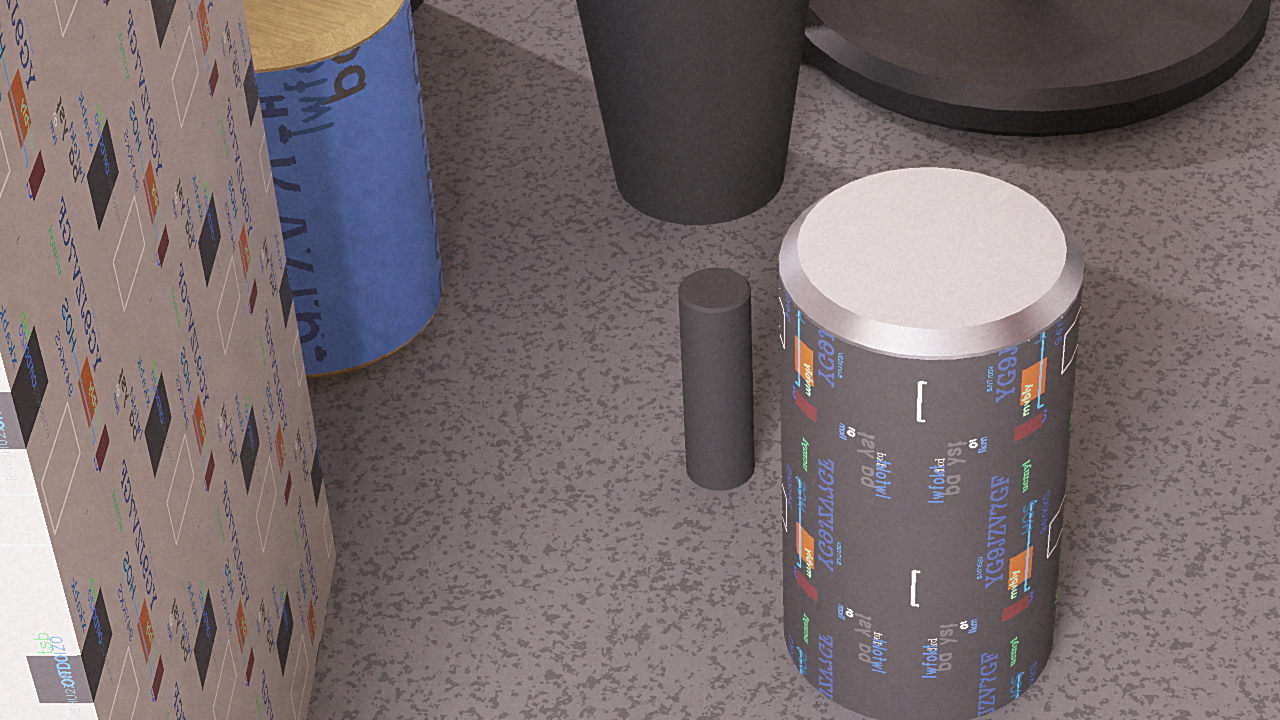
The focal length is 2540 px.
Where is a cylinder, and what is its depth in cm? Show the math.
Location: (717, 377)
Opposite edges: (682, 380), (752, 378)
Apparent size = √((752 - 682)² + (380 - 378)²) = 70 px
Physical size ≈ 1.8 cm
Depth = focal length × physical size / apparent size = 2540 × 1.8 / 70 = 65.3 cm
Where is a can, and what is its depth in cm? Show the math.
Location: (925, 440)
Opposite edges: (781, 443), (1069, 443)
Apparent size = 1069 - 781 = 288 px
Physical size ≈ 6.4 cm
Depth = focal length × physical size / apparent size = 2540 × 6.4 / 288 = 56.4 cm
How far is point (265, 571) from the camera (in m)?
0.569
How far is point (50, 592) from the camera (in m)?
0.411
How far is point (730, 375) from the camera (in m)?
0.647
